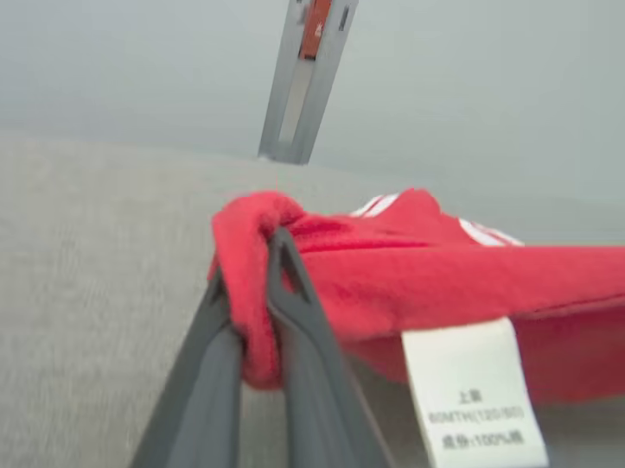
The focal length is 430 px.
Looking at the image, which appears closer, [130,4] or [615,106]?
[130,4]

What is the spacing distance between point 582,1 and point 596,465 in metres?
0.765

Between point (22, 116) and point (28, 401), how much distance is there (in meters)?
0.603

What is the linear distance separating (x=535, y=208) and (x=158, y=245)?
1.404ft

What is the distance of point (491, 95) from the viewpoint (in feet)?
2.583

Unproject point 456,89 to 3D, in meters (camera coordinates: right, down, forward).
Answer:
(0.249, -0.253, 0.762)

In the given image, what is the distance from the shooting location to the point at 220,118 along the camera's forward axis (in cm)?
68.7

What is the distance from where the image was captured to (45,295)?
0.205m

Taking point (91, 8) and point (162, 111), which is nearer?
point (91, 8)

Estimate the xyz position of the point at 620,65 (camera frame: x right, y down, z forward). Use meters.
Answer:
(0.563, -0.312, 0.826)

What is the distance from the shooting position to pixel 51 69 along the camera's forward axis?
22.24 inches

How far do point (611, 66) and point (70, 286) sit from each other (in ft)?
3.184

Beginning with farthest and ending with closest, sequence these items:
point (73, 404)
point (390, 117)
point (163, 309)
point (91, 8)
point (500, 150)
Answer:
point (500, 150), point (390, 117), point (91, 8), point (163, 309), point (73, 404)

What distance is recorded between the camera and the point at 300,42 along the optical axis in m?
0.649

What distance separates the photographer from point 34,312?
19.5cm

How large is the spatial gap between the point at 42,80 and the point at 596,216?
773 millimetres

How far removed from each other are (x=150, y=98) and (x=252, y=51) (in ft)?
0.586

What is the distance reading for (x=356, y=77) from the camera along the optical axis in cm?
69.9

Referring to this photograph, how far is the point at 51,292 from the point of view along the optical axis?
208mm

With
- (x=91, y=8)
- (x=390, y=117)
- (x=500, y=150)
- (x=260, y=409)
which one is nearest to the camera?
(x=260, y=409)

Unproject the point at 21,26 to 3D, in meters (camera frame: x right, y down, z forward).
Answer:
(-0.408, -0.295, 0.521)

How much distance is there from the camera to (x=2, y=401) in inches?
6.27

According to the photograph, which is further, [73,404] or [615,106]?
[615,106]
